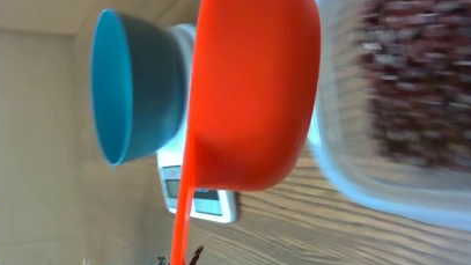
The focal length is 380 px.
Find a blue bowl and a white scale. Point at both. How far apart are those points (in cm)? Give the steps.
Blue bowl: pixel (139, 91), depth: about 33.7 cm
White scale: pixel (214, 203), depth: about 38.8 cm
Difference across the image: about 12.8 cm
Depth difference = 38.8 - 33.7 = 5.1 cm
Straight-line distance = sqrt(difference across the image^2 + depth difference^2) = sqrt(12.8^2 + 5.1^2) = 13.8 cm
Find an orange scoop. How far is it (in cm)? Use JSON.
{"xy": [257, 41], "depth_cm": 9.1}
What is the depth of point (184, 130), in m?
0.388
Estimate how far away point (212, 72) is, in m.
0.091
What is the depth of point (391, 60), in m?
0.176
